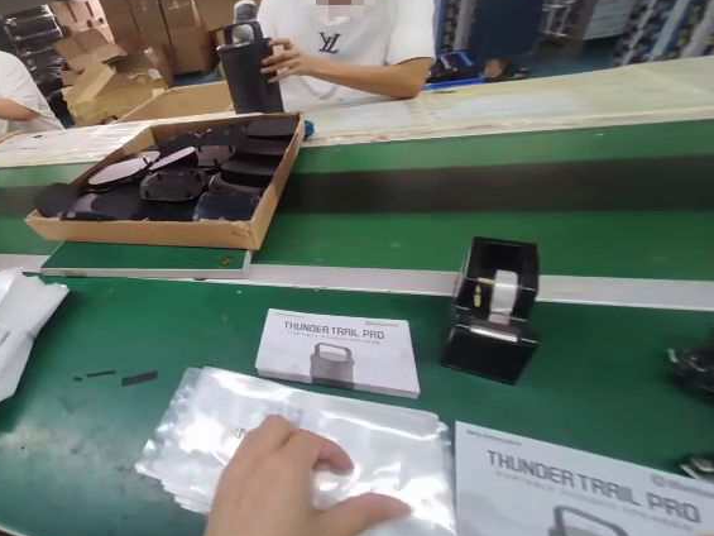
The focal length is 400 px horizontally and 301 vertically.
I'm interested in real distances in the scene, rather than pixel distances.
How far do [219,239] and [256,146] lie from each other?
0.28 m

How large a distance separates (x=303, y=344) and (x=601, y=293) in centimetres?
25.8

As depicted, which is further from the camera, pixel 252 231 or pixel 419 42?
pixel 419 42

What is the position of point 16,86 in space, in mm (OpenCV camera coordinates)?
(-1170, -851, 1005)

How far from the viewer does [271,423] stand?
297 millimetres

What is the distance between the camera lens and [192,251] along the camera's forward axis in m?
0.47

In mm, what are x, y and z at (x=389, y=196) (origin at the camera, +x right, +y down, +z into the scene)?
(54, -162, 731)

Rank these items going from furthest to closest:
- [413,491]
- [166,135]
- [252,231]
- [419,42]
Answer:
[419,42] → [166,135] → [252,231] → [413,491]

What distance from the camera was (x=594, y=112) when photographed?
79.5 centimetres

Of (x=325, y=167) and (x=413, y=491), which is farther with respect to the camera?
(x=325, y=167)

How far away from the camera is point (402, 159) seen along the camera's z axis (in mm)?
738

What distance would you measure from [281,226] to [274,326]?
26.7 cm

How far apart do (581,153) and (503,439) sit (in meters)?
0.61

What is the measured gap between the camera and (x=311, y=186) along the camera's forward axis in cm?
73.2

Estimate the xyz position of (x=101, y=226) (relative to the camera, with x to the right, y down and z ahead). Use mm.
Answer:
(-312, -61, 430)

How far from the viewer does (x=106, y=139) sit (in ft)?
2.95

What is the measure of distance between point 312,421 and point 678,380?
0.846 ft

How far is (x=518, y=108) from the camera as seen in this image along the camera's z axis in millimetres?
821

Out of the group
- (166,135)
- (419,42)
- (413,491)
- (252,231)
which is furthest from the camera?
(419,42)

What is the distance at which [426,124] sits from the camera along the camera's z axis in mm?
806

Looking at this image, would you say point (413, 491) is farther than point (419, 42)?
No

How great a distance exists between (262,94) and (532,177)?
1.715 feet

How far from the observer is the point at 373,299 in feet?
1.49
